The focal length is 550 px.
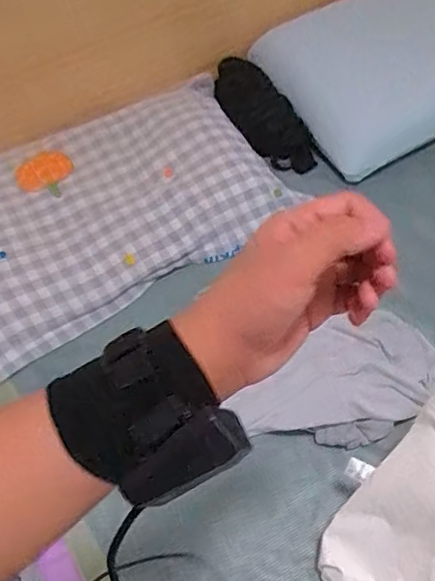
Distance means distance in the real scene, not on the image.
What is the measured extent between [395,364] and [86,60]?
2.924 ft

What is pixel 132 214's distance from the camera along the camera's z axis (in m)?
1.142

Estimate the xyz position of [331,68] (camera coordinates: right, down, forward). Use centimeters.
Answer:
(26.7, -47.3, 133.8)

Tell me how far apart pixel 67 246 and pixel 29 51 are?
405mm

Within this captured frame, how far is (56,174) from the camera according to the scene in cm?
122.6

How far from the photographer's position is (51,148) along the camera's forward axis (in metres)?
1.227

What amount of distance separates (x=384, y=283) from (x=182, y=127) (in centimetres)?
94.9

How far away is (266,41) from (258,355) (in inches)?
45.32

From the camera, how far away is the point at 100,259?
110.5cm

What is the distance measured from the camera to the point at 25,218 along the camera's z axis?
3.815 feet

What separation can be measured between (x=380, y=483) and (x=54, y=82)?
107.7 centimetres

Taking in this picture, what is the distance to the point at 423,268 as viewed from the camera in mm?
993

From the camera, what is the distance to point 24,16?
1.221 meters

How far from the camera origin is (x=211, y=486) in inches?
32.25

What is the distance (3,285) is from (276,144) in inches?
24.10

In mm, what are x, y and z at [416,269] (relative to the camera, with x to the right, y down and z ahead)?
(362, -36, 990)

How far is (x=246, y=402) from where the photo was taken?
87.2 cm

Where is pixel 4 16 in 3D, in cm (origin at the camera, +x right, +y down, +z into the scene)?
(-35.2, -45.4, 121.0)
